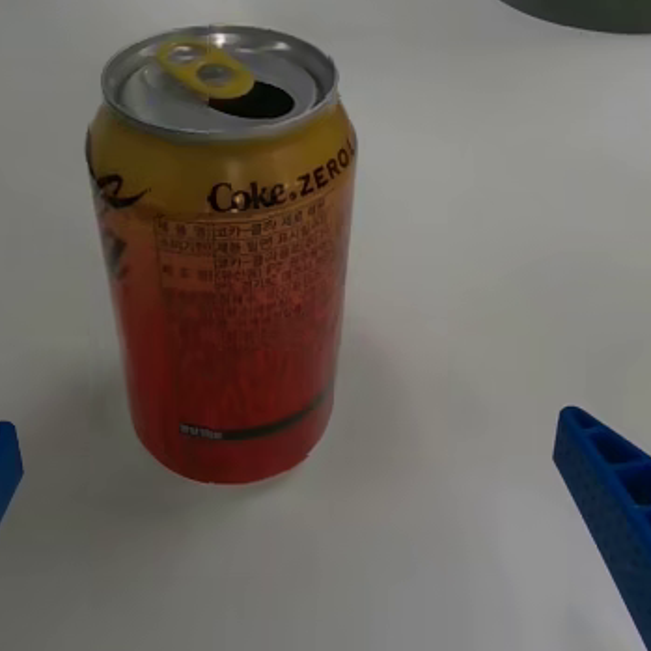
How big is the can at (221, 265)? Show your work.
Real size ≈ 13.1 cm
Edges: (221, 27), (221, 482)
Size in the image = 482 - 27 = 455 px
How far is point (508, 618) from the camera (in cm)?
19.5
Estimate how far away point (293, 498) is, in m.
0.219
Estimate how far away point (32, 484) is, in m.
0.220
